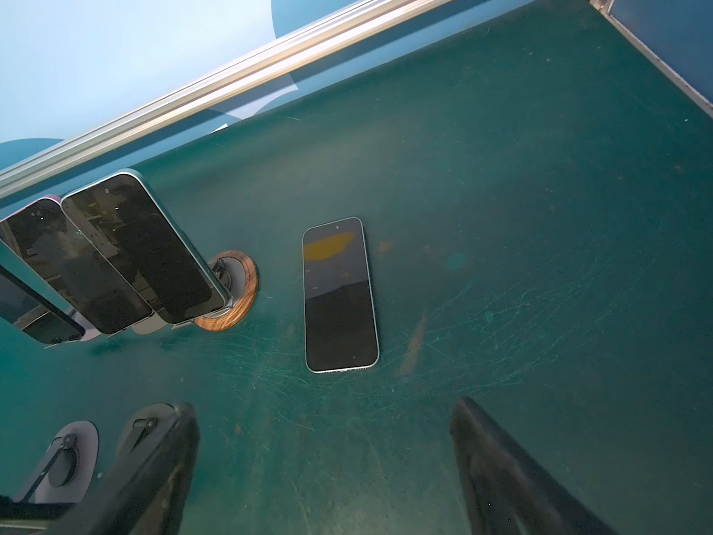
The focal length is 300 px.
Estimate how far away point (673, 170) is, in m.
0.254
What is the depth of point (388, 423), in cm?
24.5
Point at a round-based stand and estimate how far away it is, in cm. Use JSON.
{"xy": [234, 268], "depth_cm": 36.2}
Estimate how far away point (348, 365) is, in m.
0.270
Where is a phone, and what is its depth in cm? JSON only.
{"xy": [341, 337], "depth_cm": 28.3}
